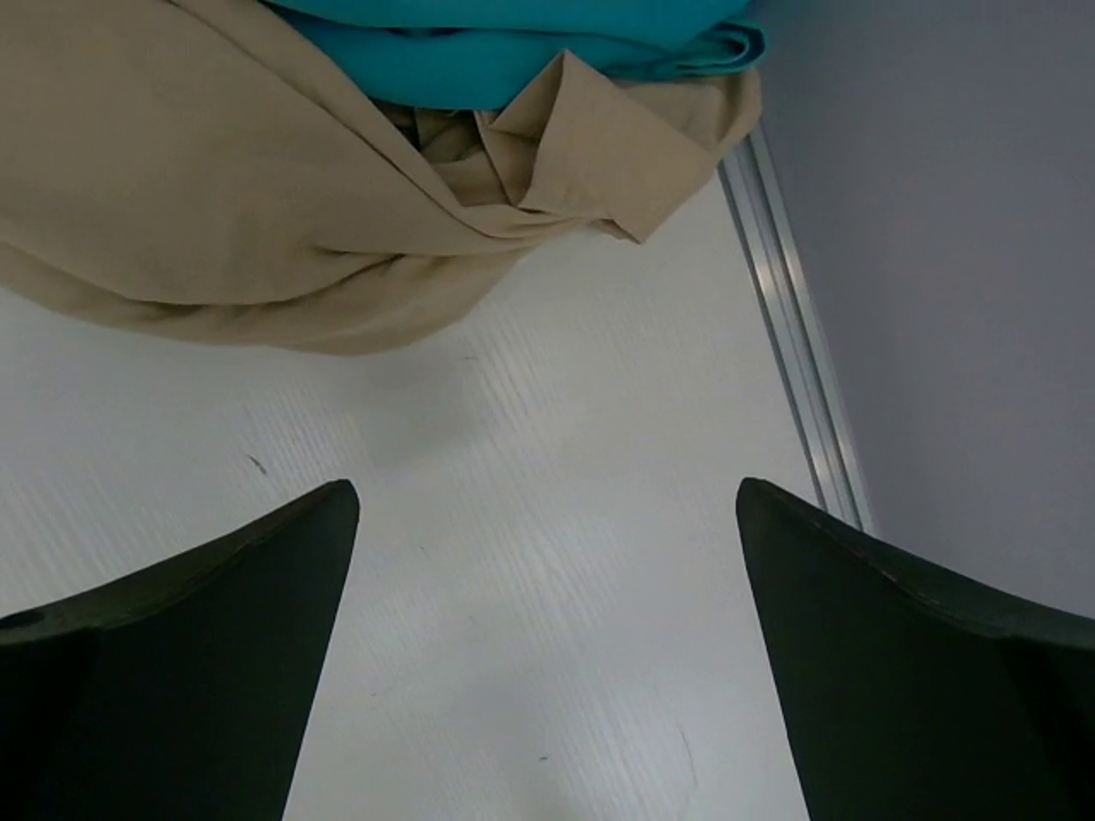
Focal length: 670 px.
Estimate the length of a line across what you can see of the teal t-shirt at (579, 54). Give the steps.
Physical size ≈ 19.6 cm
Edges: (327, 54), (762, 54)
Size in the image = 762 - 327 = 435 px
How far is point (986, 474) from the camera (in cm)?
38.0
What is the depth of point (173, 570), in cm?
9.4
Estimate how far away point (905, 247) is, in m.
0.365
